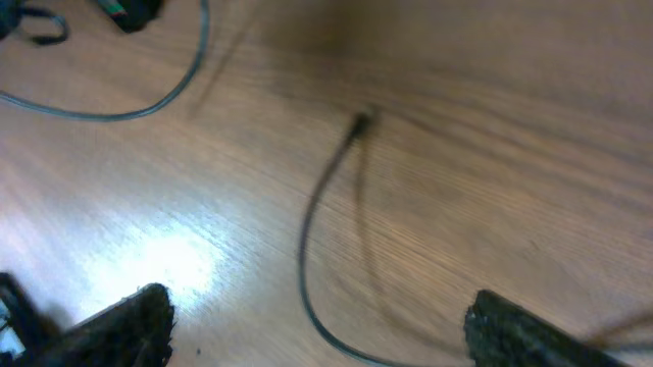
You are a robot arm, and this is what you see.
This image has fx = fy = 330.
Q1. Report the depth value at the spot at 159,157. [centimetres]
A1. Approx. 31.6 cm

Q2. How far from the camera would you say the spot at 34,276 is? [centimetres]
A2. Approx. 37.8 cm

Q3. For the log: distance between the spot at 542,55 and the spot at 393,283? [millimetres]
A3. Approx. 159 mm

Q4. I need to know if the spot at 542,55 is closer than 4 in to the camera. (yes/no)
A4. No

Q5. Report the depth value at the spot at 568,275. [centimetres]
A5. Approx. 16.5 cm

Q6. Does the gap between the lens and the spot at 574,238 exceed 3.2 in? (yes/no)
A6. Yes

